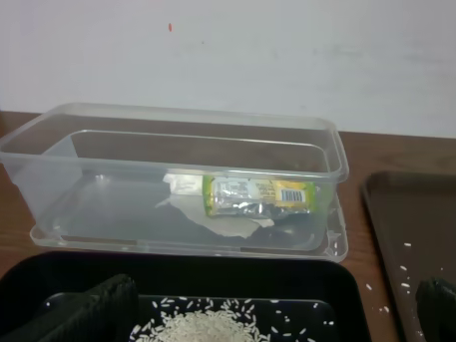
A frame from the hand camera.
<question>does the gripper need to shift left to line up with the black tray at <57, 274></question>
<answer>yep</answer>
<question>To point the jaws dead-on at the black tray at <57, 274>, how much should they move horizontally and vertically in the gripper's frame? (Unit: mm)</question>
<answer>left by 182; down by 115</answer>
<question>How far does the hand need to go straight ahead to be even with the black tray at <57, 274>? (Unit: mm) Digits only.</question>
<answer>133</answer>
